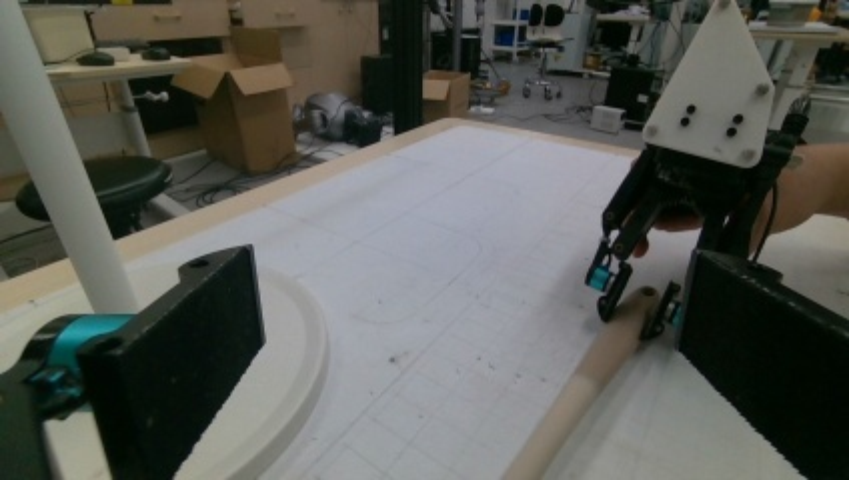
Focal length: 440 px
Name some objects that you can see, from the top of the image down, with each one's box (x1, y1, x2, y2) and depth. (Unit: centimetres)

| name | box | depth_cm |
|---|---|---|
| white pole | [0, 0, 138, 314] | 17.9 |
| office chair | [523, 2, 573, 100] | 392.6 |
| cardboard box | [172, 28, 296, 174] | 213.7 |
| black computer mouse | [140, 48, 170, 60] | 144.2 |
| black computer mouse | [76, 52, 114, 66] | 126.7 |
| cardboard box | [422, 70, 471, 124] | 266.8 |
| white pole | [118, 80, 152, 156] | 165.5 |
| black round stool | [16, 156, 172, 238] | 101.6 |
| white round base | [0, 264, 328, 480] | 22.4 |

